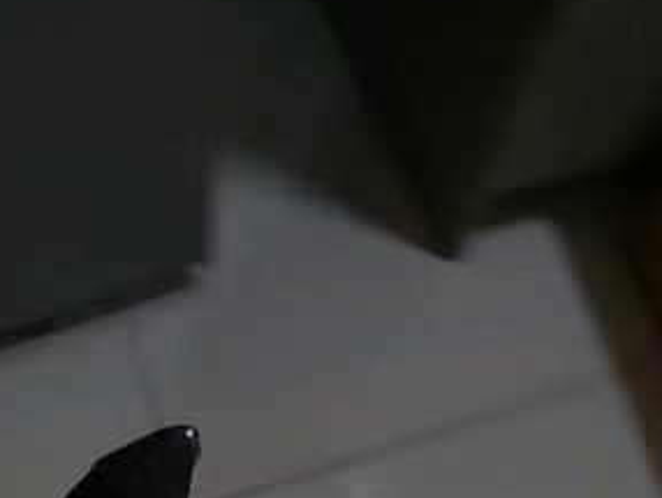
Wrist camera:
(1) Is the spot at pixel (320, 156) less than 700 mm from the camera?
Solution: no
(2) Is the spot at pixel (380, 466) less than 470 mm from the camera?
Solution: no
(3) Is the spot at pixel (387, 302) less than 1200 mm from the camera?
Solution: yes
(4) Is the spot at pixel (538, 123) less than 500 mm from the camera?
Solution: no
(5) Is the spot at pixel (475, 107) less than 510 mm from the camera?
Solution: no
